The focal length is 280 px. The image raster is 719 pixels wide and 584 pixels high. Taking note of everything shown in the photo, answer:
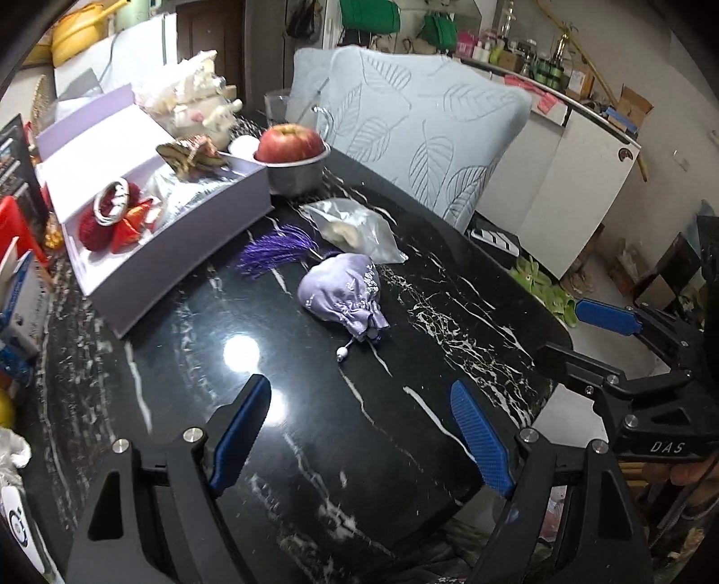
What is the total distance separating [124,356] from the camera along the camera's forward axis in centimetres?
17.1

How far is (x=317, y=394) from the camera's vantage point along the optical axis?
0.18 m

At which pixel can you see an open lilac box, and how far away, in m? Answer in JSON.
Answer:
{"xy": [179, 252], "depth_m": 0.211}

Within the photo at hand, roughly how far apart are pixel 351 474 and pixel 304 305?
12.9cm

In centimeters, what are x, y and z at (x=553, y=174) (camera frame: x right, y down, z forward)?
(100.2, -66.3, 103.8)

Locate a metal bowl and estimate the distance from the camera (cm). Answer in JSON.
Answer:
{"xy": [296, 180], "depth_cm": 28.7}

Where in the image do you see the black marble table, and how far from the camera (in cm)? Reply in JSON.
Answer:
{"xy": [314, 450], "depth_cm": 15.6}

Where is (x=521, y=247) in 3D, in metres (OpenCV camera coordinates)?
(0.982, -0.338, 1.423)

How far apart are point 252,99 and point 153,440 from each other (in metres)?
4.10

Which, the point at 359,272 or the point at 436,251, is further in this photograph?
the point at 436,251

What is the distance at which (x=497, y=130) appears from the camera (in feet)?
1.06

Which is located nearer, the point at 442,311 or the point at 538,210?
the point at 442,311

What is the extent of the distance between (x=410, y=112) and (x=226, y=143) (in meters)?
0.34

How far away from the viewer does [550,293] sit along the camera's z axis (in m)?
1.25

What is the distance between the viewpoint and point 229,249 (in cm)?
25.5

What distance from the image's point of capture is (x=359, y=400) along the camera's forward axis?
0.18 metres

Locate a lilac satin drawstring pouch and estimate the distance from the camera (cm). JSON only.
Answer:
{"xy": [341, 292], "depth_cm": 19.2}

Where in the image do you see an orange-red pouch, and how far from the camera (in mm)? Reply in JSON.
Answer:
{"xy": [133, 221], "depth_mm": 234}

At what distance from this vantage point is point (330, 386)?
0.602 feet

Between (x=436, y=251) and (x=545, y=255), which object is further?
(x=545, y=255)

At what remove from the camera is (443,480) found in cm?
14.8

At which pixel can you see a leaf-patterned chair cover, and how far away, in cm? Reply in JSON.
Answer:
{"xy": [428, 135], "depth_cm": 41.2}

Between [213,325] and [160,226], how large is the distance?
0.14m
